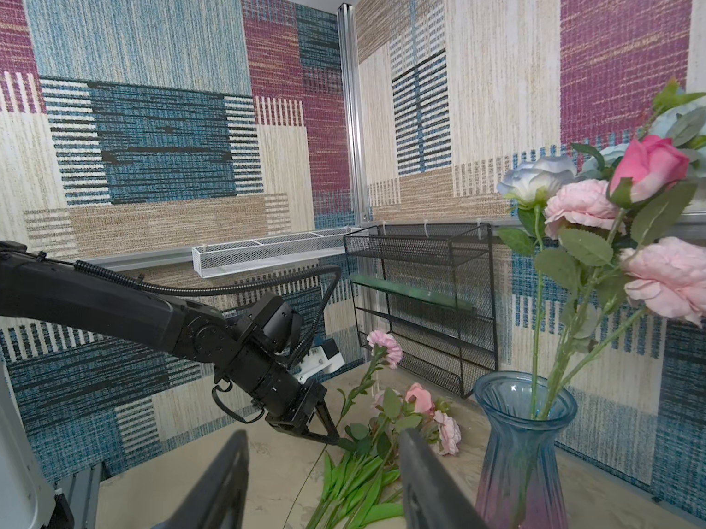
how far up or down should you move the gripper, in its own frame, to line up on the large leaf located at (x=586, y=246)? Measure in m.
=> In the tool frame, the vertical correction needed to align with the large leaf located at (x=586, y=246) is 0.029 meters down.
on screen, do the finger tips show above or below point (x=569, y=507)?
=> The finger tips appear above point (x=569, y=507) in the camera image.
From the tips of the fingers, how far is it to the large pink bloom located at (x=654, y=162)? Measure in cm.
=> Something like 37.1 centimeters.
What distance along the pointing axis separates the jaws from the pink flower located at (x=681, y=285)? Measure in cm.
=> Approx. 17.0 centimeters.
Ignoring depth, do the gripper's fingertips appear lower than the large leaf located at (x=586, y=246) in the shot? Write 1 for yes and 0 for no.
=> 1.
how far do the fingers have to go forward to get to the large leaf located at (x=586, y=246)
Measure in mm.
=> Still 231 millimeters.
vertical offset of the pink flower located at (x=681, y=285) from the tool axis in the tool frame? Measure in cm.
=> In gripper coordinates, the vertical correction needed to align with the pink flower located at (x=681, y=285) is 3.7 centimeters down.
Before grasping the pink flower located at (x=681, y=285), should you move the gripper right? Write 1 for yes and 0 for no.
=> 1
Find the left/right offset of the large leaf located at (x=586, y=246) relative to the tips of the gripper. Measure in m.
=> 0.261 meters to the right or so.
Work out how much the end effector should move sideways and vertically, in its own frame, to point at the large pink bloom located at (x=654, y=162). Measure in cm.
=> You'd move 28.9 centimeters to the right and 4.8 centimeters up.
